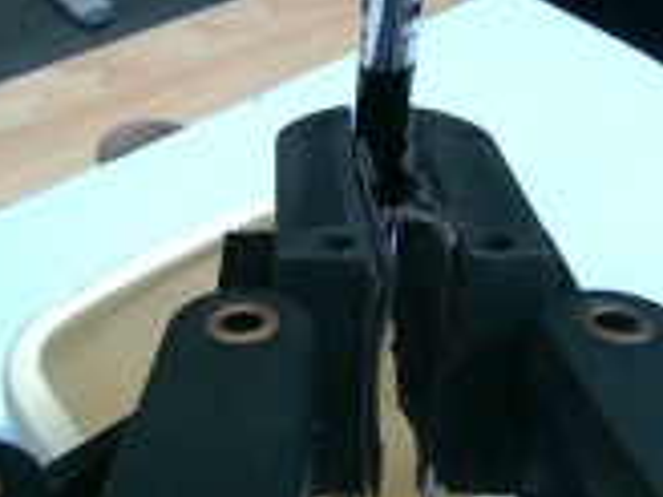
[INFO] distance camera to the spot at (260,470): 0.06 metres
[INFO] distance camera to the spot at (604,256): 0.36 metres
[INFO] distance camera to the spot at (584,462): 0.07 metres
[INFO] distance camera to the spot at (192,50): 0.46 metres
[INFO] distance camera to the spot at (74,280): 0.31 metres
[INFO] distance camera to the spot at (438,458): 0.09 metres
